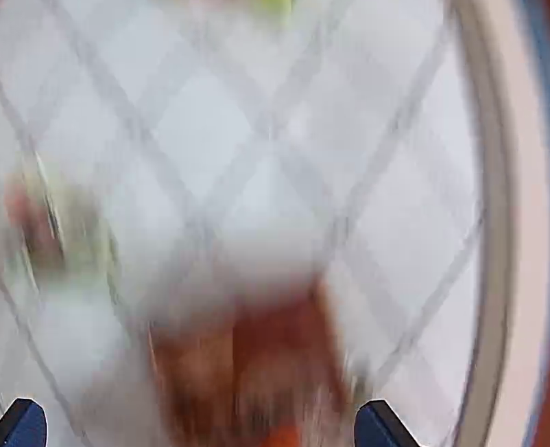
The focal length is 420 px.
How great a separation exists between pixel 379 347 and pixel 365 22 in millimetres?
166

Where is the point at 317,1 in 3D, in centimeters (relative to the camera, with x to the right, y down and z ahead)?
(2.9, -12.3, 21.2)

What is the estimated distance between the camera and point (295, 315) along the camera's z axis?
0.645ft

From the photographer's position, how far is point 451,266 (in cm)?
19.3

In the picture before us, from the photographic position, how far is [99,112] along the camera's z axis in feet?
0.680

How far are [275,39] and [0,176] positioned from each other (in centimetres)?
17.3

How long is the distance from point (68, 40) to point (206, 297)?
172 mm

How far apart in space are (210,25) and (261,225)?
0.115m

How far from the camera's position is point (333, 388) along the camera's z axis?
7.60 inches

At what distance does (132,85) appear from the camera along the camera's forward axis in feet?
0.685

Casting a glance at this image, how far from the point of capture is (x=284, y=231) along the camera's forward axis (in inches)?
7.78

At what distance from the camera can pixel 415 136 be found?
19.4 centimetres

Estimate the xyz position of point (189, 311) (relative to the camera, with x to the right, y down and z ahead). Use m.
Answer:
(-0.041, 0.042, 0.198)

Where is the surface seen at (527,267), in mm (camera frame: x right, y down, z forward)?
(129, 16, 186)

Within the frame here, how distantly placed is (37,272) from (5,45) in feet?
0.515

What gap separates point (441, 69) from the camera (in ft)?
0.643

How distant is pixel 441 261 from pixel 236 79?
0.134 metres

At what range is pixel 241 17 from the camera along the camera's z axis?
0.214 meters
